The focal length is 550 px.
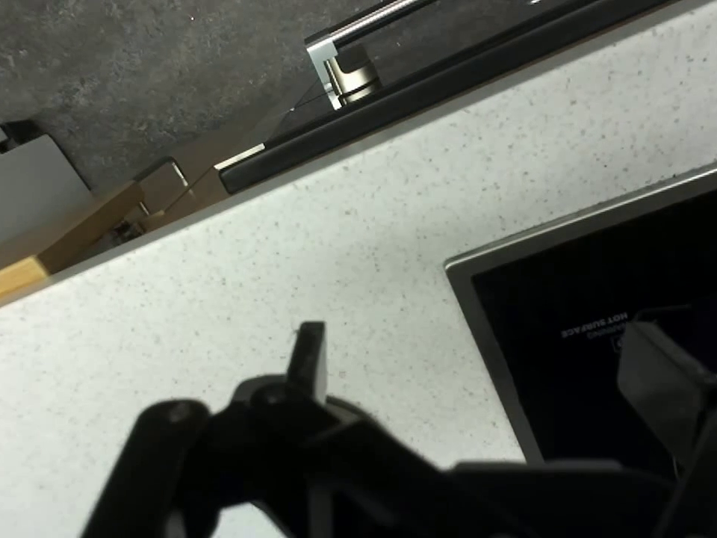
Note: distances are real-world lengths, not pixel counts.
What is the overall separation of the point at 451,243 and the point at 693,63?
0.128 m

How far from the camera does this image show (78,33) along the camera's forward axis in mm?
1076

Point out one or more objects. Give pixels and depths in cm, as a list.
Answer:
- cooktop (542, 373): 30.4 cm

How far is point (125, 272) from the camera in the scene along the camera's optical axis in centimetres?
29.8

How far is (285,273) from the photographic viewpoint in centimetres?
29.2

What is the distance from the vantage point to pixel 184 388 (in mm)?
334

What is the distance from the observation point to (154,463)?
95mm

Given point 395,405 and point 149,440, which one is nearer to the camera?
point 149,440

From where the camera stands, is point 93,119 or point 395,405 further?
point 93,119

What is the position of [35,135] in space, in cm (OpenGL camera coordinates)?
(-66.9, 27.6, -114.7)

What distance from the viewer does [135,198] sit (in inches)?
18.20

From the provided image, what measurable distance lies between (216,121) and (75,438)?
0.872 meters

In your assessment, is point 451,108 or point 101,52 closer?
point 451,108

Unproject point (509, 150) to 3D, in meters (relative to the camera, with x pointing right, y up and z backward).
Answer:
(0.070, 0.055, -0.252)

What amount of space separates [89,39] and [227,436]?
1189 mm

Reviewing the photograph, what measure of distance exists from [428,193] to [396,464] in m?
0.192

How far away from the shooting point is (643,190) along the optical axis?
255mm

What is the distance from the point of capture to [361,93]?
42.1 cm
